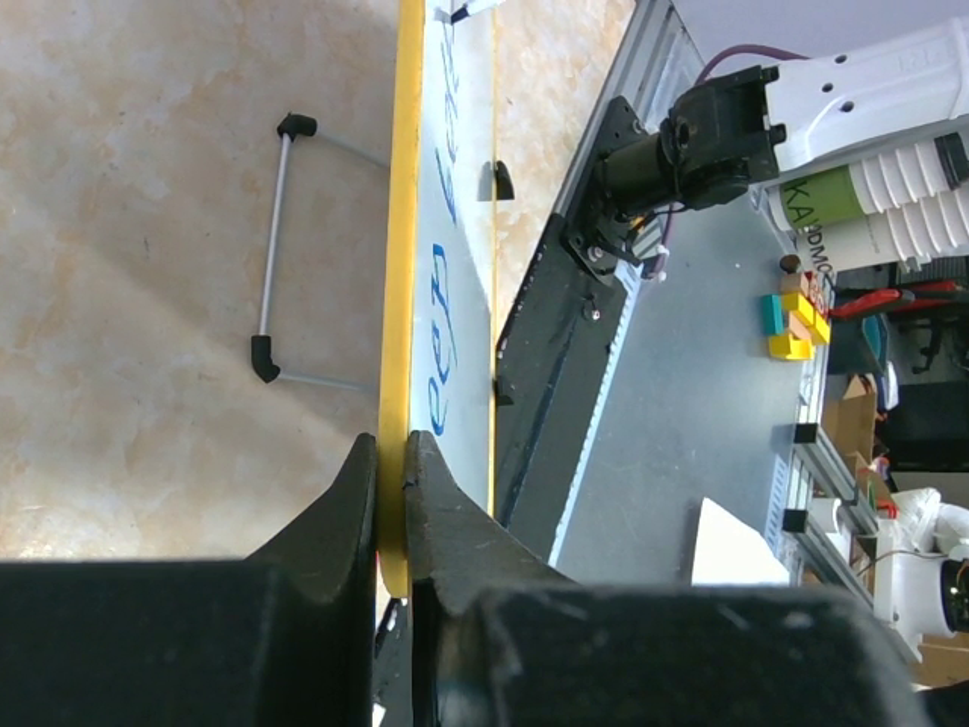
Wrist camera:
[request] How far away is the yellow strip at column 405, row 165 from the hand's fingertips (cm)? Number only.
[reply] 6.7
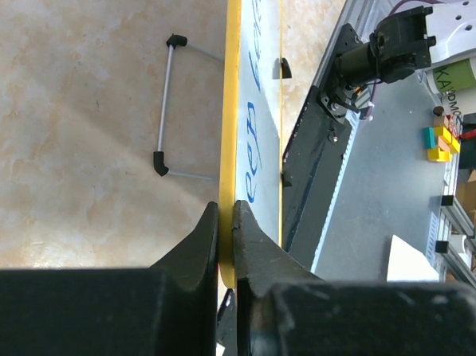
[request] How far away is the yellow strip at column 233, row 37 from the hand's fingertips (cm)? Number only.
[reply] 7.8
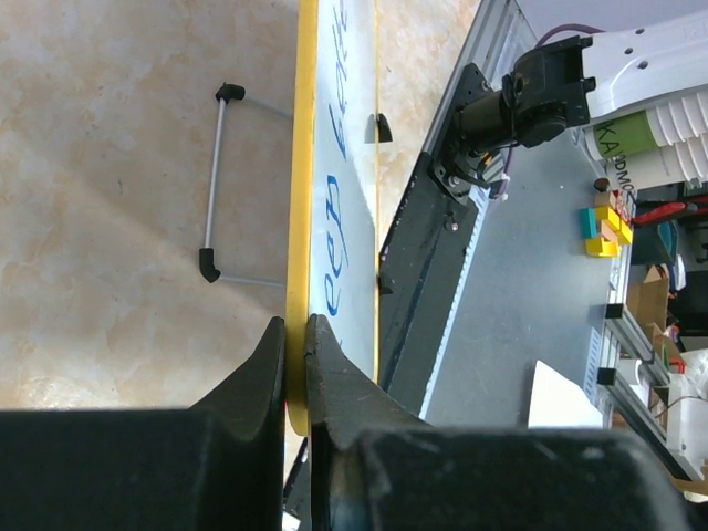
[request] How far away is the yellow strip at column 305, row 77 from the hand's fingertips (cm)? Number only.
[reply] 8.0
